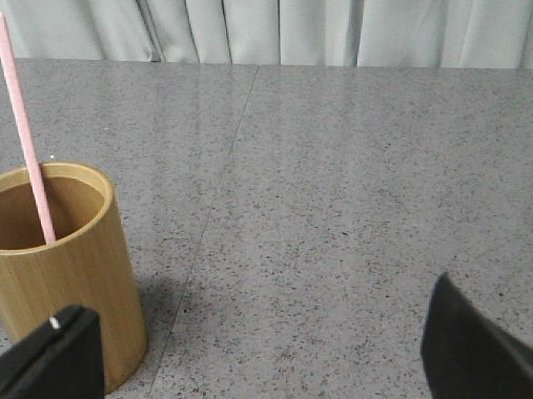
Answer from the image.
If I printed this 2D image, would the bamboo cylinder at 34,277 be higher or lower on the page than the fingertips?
higher

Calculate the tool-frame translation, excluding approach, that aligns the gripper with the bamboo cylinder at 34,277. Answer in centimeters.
11.2cm left, then 5.9cm down

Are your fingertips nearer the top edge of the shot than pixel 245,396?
yes

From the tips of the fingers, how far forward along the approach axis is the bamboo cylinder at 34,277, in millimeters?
roughly 132mm

